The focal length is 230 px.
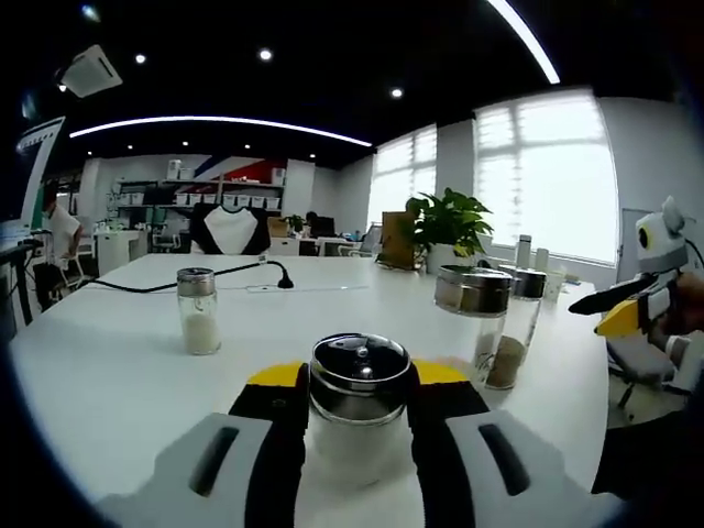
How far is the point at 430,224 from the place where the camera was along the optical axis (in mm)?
895

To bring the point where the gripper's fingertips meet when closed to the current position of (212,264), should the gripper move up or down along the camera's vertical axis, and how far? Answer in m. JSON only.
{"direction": "up", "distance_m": 0.039}

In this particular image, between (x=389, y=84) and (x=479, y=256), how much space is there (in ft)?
9.014

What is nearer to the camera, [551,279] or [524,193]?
[551,279]

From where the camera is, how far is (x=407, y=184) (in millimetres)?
3512

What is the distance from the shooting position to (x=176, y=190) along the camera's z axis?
3.707 metres

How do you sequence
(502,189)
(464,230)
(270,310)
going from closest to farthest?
(270,310) < (464,230) < (502,189)

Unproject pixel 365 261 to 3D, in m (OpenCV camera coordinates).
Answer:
(0.030, 0.000, 1.167)

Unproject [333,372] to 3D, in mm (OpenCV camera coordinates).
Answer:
(-10, 43, 82)

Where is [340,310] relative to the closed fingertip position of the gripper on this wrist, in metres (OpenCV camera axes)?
(-0.031, 0.036, 0.274)

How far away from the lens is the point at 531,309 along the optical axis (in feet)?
0.533

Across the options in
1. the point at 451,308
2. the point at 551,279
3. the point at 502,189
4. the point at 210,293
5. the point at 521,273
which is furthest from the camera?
the point at 502,189

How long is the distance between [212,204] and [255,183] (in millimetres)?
3982

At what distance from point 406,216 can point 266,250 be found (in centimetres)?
77.6

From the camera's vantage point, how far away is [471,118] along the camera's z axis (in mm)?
2277

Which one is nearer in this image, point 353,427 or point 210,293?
point 353,427

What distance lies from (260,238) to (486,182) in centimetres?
241.1

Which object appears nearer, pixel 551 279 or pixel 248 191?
pixel 551 279

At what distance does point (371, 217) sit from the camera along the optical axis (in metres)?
4.393

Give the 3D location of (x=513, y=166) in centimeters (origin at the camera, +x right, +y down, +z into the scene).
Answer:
(166.2, -102.5, 194.4)

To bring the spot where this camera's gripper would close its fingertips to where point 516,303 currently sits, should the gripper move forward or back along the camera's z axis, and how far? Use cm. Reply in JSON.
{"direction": "forward", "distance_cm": 4.4}

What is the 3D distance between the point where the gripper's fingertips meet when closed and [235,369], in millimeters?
143

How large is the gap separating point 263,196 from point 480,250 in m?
4.775

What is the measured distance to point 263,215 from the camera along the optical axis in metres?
1.258

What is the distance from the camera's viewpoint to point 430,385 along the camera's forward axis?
80mm

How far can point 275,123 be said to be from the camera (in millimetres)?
3021

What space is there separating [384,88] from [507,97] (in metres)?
1.659
